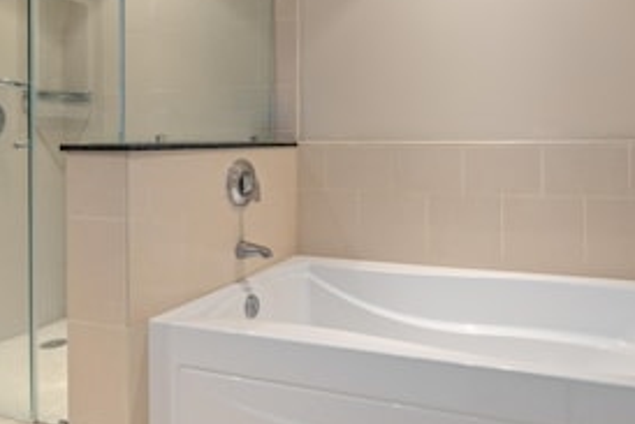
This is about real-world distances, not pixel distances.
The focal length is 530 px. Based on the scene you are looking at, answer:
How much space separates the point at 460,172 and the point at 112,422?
4.69ft

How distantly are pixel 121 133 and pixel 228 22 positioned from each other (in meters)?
0.82

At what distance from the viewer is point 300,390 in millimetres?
1445

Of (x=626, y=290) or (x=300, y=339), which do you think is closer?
(x=300, y=339)

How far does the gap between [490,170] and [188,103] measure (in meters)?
1.19

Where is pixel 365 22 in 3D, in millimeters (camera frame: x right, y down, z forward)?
(222, -825, 2204)

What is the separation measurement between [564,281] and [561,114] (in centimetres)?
63

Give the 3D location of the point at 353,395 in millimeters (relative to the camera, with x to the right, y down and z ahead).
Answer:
(106, 444, 1373)

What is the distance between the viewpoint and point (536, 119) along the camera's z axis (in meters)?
1.95

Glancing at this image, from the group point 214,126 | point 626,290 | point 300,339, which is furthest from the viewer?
point 214,126

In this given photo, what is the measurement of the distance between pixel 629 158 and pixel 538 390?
1088 millimetres

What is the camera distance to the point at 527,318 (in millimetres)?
1933

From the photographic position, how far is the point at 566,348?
1.84m

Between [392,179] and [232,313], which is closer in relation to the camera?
[232,313]

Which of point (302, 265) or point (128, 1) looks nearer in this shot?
point (128, 1)

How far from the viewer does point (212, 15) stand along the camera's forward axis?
2217mm

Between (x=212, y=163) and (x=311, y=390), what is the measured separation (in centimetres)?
83

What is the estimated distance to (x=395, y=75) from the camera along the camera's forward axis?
2.18 m

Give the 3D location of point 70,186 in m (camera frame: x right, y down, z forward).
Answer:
(-0.69, -0.09, 1.64)

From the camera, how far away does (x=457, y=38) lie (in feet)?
6.70

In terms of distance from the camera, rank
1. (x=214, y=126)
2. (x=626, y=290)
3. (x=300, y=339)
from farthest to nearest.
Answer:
(x=214, y=126)
(x=626, y=290)
(x=300, y=339)

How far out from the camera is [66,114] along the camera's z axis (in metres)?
1.92

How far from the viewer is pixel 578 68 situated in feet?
6.10
